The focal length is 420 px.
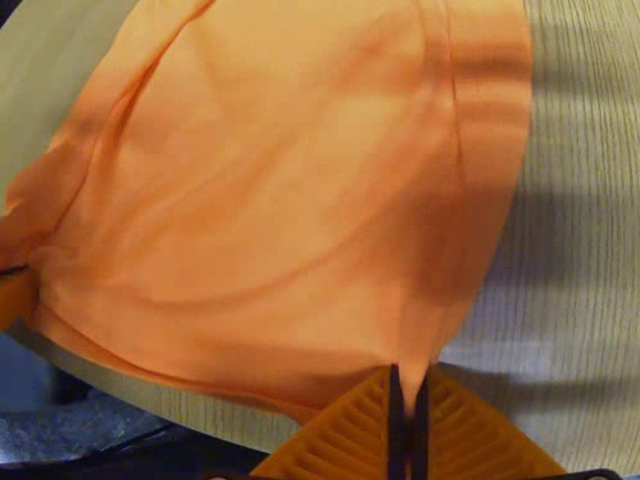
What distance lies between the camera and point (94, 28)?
267 millimetres

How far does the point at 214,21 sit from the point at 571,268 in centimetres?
22.5

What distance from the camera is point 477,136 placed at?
5.60 inches

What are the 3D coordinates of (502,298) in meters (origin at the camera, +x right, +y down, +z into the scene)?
(0.062, 0.024, 0.131)

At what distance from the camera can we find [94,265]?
18.8cm

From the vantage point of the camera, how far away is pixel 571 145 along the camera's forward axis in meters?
0.13

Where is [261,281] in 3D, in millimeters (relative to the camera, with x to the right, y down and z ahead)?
(-23, 18, 158)

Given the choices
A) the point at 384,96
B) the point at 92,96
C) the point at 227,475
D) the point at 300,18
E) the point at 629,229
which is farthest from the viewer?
the point at 92,96

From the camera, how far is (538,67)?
0.469 ft

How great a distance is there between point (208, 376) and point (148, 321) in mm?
40

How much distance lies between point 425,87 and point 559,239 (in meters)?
0.09

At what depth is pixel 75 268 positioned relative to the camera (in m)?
0.19

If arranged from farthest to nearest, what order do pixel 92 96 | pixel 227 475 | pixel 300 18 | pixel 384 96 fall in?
1. pixel 92 96
2. pixel 300 18
3. pixel 384 96
4. pixel 227 475

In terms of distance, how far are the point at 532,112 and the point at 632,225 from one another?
0.07m

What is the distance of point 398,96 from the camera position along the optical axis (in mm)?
156

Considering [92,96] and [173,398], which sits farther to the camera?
[92,96]

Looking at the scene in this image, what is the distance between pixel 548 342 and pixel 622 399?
41mm

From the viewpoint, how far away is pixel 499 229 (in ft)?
0.45

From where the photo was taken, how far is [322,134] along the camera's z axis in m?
0.16

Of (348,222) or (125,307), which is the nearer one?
(348,222)

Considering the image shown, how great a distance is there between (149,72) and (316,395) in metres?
0.20

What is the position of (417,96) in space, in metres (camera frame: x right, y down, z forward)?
(0.038, -0.066, 0.154)

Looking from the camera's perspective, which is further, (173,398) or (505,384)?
(173,398)
